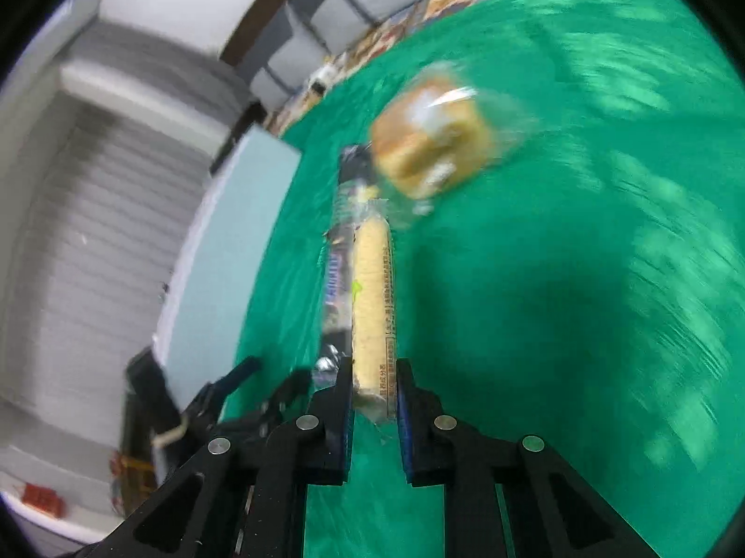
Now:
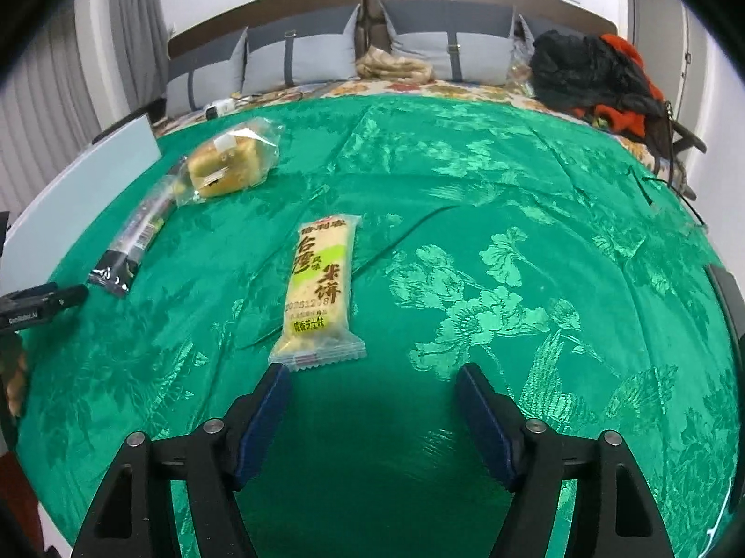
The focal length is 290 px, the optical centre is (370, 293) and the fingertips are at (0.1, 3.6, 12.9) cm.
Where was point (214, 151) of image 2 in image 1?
[420, 134]
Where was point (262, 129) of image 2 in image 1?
[453, 79]
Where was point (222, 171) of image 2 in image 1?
[446, 161]
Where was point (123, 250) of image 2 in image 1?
[343, 321]
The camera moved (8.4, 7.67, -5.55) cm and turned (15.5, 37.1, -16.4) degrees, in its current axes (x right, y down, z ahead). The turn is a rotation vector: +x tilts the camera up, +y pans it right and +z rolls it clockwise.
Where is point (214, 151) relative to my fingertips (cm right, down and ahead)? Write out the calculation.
In image 1: (420, 134)
Lens distortion: too large to triangulate
Depth ≈ 20.6 cm
Right of the camera ≈ -13.7 cm
Down from the camera ≈ -12.5 cm
Offset = (right, down, depth) - fingertips = (-13.7, -12.5, 20.6) - (0.1, 3.6, 12.9) = (-13.8, -16.1, 7.7) cm
Would closing now pinch that exact spot? no
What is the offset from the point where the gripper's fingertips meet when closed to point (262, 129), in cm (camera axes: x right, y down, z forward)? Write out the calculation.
In image 1: (453, 79)
Lens distortion: too large to triangulate
Depth ≈ 24.2 cm
Right of the camera ≈ -10.8 cm
Down from the camera ≈ -16.4 cm
Offset = (right, down, depth) - fingertips = (-10.8, -16.4, 24.2) - (0.1, 3.6, 12.9) = (-10.9, -20.0, 11.3) cm
Would closing now pinch that exact spot? no
